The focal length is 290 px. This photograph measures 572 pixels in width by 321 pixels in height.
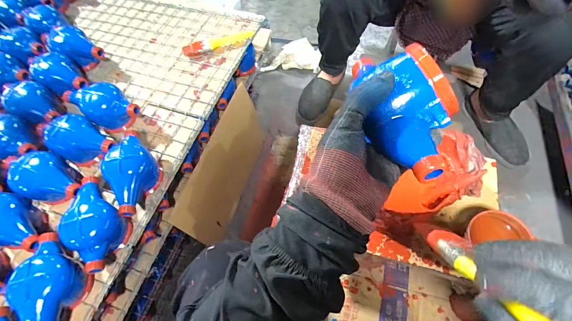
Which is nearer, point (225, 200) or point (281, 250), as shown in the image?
point (281, 250)

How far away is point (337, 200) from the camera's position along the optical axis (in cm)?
22.5

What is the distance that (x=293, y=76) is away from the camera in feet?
3.51

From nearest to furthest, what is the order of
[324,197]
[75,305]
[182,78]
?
[324,197] < [75,305] < [182,78]

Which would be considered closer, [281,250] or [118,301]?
[281,250]

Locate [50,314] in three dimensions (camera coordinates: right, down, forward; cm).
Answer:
(-33.5, 21.9, 41.3)

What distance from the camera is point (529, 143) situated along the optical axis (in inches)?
34.22

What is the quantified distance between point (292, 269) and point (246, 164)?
624mm

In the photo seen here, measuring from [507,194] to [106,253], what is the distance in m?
0.98

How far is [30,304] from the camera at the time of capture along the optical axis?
1.307 ft

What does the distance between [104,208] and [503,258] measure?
20.33 inches

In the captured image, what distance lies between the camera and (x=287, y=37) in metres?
1.17

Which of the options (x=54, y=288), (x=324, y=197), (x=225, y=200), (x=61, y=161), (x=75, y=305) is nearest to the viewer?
(x=324, y=197)

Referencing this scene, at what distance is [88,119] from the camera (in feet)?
1.83

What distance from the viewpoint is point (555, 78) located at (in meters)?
0.84

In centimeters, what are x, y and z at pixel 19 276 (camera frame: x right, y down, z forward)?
(-37.7, 16.4, 41.0)

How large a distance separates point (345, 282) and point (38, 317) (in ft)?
1.92

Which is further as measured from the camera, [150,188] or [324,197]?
[150,188]

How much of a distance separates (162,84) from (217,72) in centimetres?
12.8

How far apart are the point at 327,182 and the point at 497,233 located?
0.41 m

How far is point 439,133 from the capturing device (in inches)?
10.60

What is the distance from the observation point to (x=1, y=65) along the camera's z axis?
0.63m

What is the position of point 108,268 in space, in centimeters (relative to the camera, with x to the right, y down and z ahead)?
(-29.5, 18.0, 48.1)
